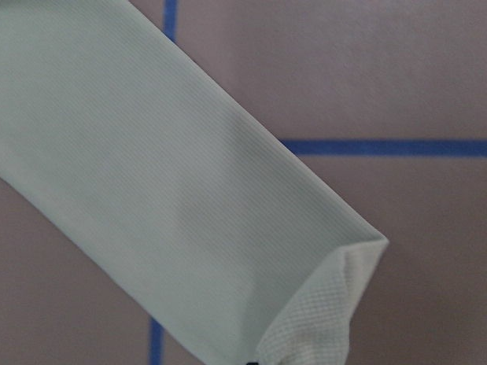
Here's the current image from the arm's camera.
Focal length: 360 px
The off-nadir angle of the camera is 12°.
